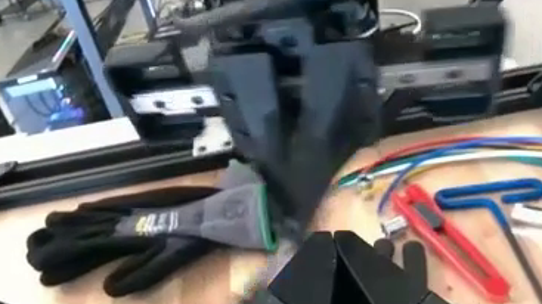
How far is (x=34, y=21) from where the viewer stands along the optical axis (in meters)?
4.45

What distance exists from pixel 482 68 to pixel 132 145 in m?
0.49

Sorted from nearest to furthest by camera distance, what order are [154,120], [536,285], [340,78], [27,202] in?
1. [340,78]
2. [154,120]
3. [536,285]
4. [27,202]

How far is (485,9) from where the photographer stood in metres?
0.19

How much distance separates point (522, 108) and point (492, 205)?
181 mm

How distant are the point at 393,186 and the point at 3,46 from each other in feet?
13.89

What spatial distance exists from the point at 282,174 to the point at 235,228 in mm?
274

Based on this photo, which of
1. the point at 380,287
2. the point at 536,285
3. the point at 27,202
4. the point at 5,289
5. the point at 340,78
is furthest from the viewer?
the point at 27,202

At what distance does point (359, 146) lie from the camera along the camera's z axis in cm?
21.9

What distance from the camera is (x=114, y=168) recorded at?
0.58 meters

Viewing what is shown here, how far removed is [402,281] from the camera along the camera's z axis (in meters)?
0.08

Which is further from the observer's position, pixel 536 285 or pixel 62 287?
pixel 62 287

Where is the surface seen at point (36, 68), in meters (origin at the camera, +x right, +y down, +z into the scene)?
(-0.886, -0.314, 1.863)

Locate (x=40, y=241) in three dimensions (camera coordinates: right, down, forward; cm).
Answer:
(-21.5, 8.4, 45.4)

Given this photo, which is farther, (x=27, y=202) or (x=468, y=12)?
(x=27, y=202)

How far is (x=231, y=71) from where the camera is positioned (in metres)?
0.20

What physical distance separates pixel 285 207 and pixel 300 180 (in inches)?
0.45

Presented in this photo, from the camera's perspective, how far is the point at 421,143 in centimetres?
52.8

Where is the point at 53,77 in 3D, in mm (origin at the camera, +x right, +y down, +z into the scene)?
(-800, -274, 1817)

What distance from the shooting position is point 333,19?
0.21 metres

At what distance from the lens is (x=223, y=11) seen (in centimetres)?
20.7

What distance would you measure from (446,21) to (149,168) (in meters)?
0.43

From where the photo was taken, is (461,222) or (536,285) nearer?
(536,285)
